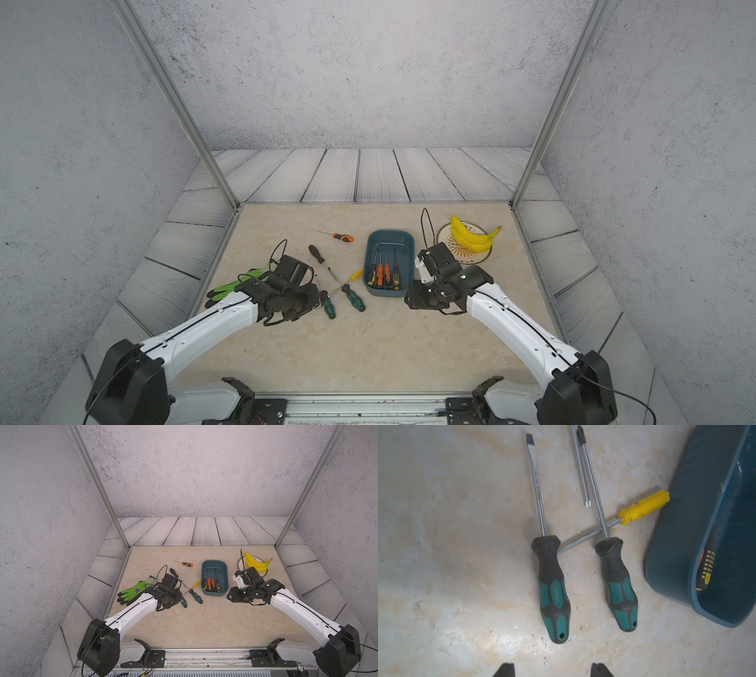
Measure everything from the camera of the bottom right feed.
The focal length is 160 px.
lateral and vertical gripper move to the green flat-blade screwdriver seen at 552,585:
right 0.4 centimetres; up 1.4 centimetres
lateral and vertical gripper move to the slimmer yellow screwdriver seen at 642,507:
right 10.7 centimetres; up 6.9 centimetres
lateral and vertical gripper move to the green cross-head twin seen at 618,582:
right 7.6 centimetres; up 0.2 centimetres
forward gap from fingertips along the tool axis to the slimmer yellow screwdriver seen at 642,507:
13.5 centimetres
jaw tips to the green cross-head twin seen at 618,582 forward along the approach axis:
9.1 centimetres
